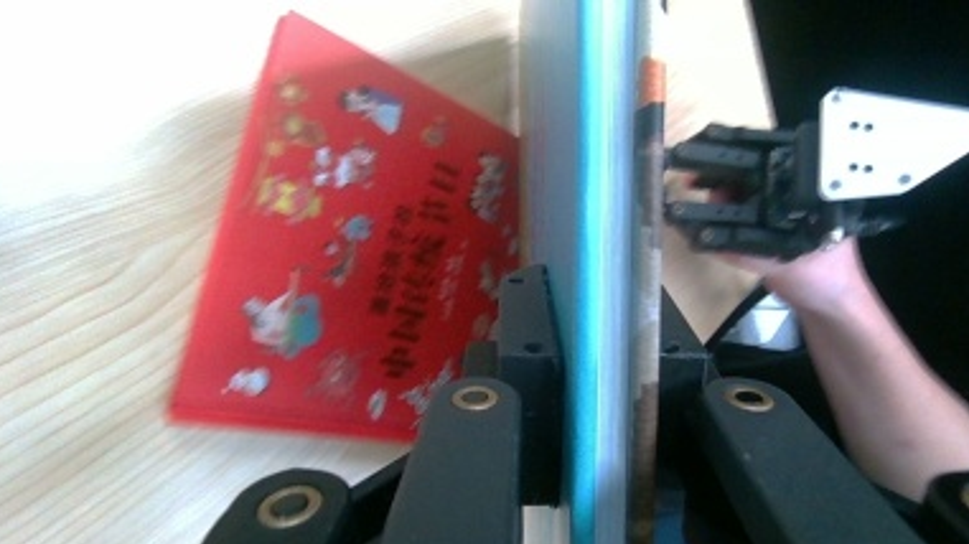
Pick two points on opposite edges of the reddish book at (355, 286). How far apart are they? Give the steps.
Real span ≈ 17.3 cm
Edges: (315, 430), (414, 78)
Apparent span = √((414 − 315)² + (430 − 78)²) = 366 px
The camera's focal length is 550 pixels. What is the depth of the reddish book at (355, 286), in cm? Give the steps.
Depth = focal length × real span / apparent span = 550 × 17.3 / 366 = 26.0 cm
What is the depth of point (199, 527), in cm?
23.1
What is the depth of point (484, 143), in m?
0.30
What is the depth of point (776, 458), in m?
0.06
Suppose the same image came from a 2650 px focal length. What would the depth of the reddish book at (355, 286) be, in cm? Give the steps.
Depth = focal length × real span / apparent span = 2650 × 17.3 / 366 = 125.3 cm
